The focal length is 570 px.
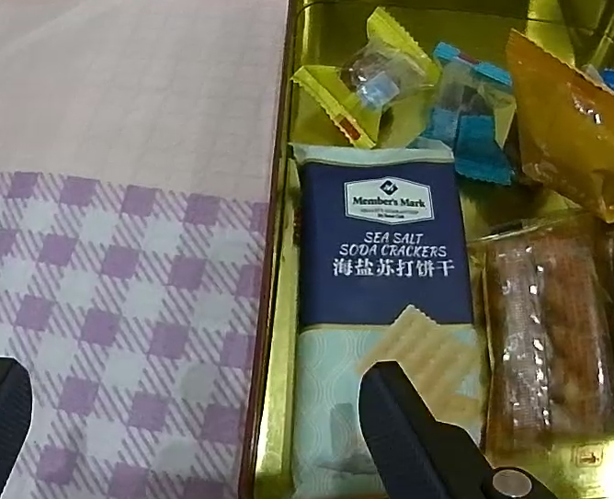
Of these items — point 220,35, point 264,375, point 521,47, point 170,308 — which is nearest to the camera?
point 264,375

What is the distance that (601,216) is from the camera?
174mm

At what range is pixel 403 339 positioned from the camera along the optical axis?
0.161 metres

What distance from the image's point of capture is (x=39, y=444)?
17.0cm

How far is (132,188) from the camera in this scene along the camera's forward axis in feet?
0.697

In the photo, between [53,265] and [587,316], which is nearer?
[587,316]

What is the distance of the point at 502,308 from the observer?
0.568 feet

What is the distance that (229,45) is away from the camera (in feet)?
0.806

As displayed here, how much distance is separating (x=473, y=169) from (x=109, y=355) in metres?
0.149

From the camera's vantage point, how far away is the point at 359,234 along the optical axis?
174mm

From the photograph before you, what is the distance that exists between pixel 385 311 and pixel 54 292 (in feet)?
0.390

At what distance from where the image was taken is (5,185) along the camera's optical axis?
0.212 meters

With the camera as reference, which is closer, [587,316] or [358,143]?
[587,316]

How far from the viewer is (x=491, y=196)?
21.1 centimetres

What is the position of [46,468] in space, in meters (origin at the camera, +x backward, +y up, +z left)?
(-0.167, -0.076, 0.085)

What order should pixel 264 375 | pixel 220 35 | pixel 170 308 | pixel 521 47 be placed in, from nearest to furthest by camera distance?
pixel 264 375 → pixel 521 47 → pixel 170 308 → pixel 220 35

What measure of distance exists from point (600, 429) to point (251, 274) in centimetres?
13.2

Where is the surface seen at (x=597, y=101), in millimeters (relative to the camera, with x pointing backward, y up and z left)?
(-155, 43, -93)

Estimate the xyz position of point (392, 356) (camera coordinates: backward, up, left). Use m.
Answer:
(-0.158, -0.030, -0.025)

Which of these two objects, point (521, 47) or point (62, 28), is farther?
point (62, 28)

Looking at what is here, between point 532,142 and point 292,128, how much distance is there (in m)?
0.091

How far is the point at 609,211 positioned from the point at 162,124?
177mm

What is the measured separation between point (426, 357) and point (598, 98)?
94 millimetres
